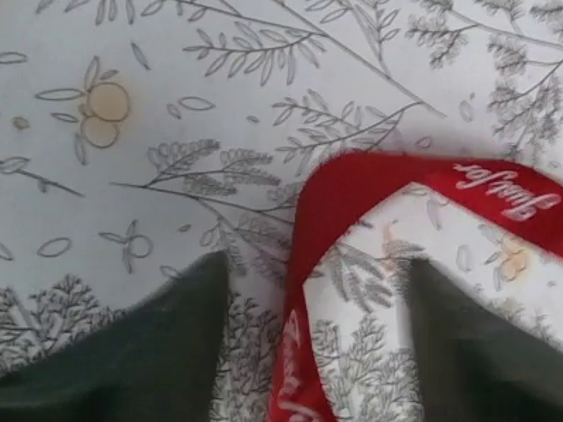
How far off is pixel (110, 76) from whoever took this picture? I'd say 15.2 centimeters.
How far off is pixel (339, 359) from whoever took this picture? I'd say 18.3 centimeters.
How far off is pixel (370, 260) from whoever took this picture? I'd say 18.5 centimeters.
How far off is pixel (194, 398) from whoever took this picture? I'd say 10.7 centimeters.
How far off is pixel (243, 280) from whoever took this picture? I'd say 16.9 centimeters.
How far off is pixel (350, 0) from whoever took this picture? I'd say 17.9 centimeters.
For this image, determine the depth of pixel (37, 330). It's roughly 14.8 centimeters from the lens.
